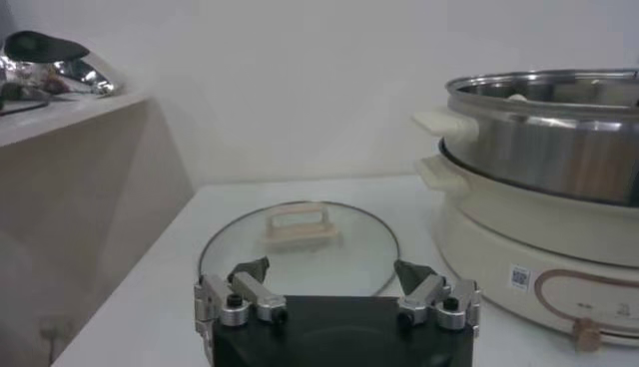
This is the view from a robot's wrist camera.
Which is nearer to us in this shot, point (x=508, y=235) or point (x=29, y=125)? Tell me briefly.
Point (x=508, y=235).
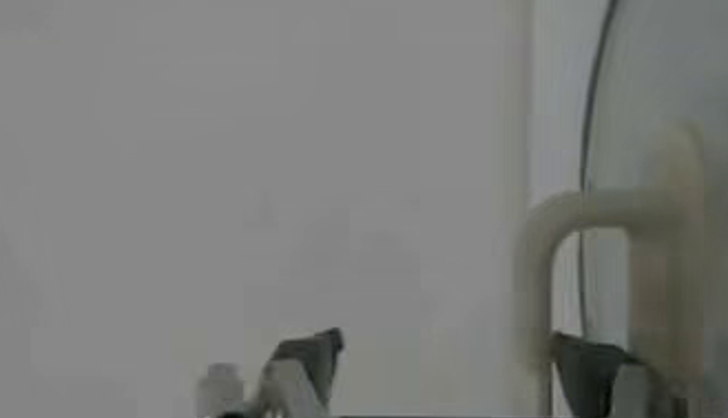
Which is nearer to us in this shot, point (x=368, y=7) or point (x=700, y=21)? Tell me briefly.
Point (x=700, y=21).
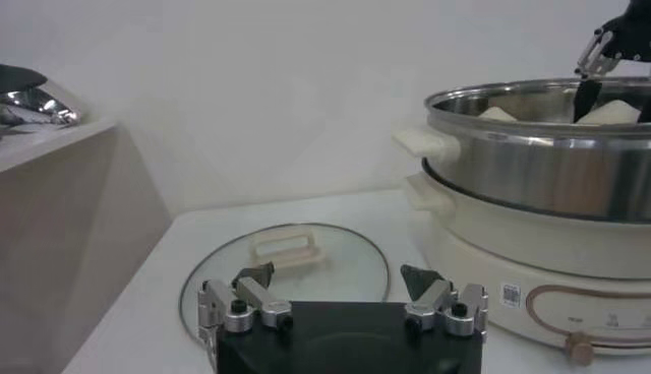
Which is nearer to us in this shot, point (x=311, y=130) or point (x=492, y=225)? Tell me briefly.
Point (x=492, y=225).
